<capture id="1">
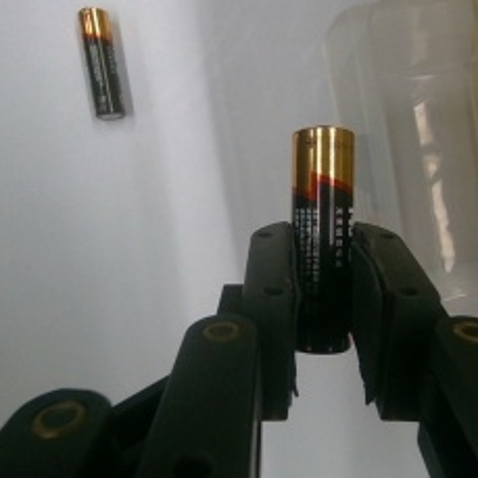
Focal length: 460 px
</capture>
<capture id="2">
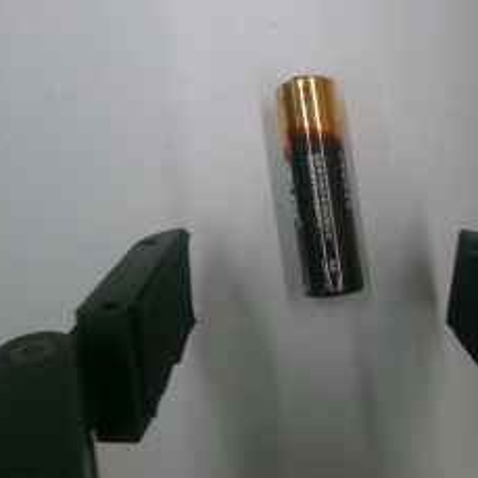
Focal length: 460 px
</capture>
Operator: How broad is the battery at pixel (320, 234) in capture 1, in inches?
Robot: 0.5 inches
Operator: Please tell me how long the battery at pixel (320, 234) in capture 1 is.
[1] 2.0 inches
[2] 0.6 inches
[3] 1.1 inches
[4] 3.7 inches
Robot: [1] 2.0 inches
